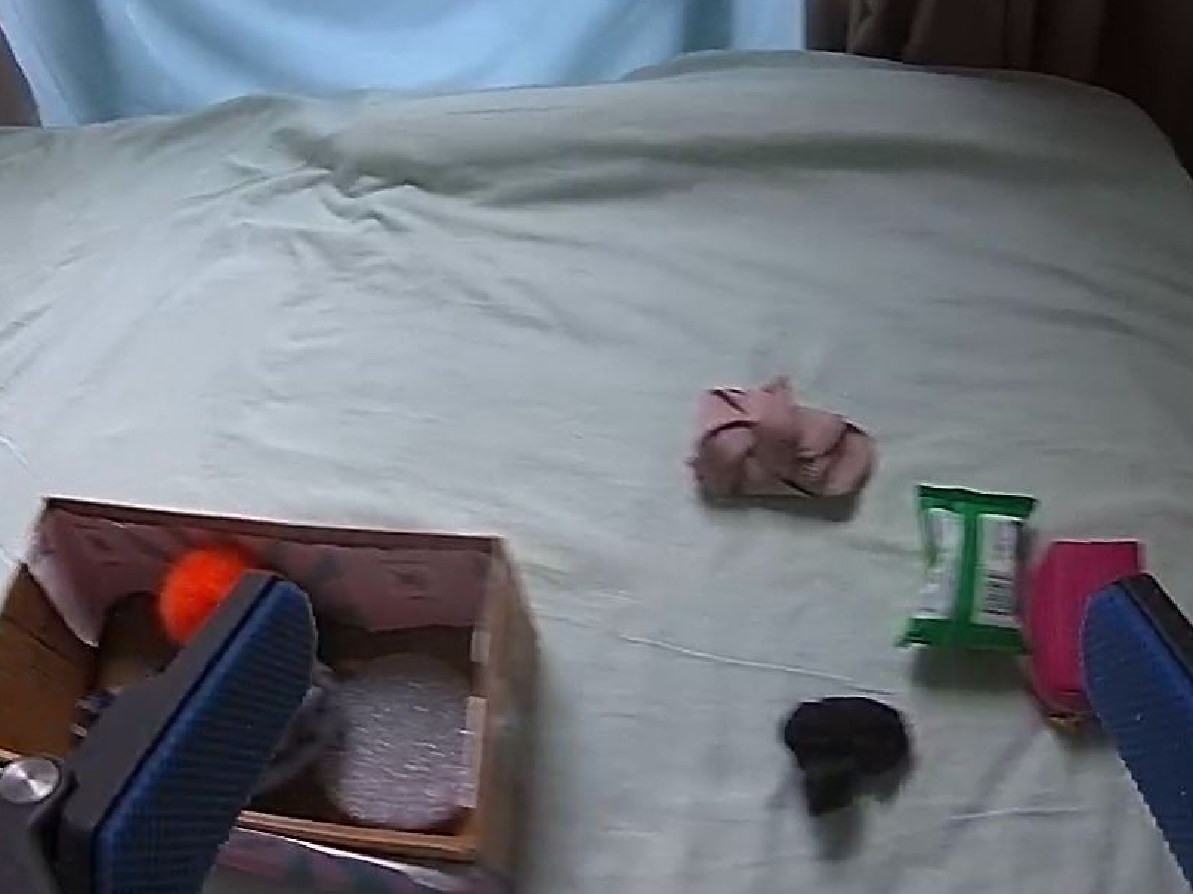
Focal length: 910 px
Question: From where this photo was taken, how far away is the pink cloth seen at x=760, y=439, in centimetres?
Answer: 54.9 cm

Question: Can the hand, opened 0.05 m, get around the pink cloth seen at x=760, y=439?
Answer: nope

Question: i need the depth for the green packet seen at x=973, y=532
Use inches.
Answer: 19.5 in

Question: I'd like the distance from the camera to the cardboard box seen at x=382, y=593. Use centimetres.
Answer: 47.4 cm

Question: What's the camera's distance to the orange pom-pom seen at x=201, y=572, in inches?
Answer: 17.3 in

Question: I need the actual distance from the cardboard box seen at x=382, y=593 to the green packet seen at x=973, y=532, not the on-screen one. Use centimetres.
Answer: 33.8 cm

